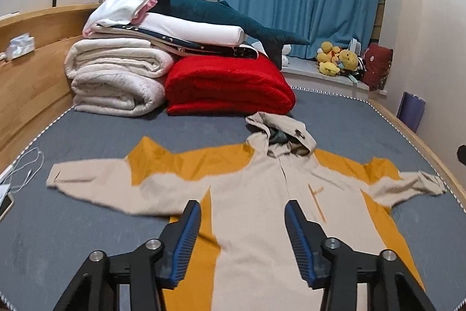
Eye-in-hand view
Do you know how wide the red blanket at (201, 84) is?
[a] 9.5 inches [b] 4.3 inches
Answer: [a]
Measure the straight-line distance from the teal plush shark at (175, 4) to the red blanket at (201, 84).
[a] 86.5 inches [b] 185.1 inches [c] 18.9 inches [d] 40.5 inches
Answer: [c]
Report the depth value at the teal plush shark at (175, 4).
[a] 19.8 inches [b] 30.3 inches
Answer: [b]
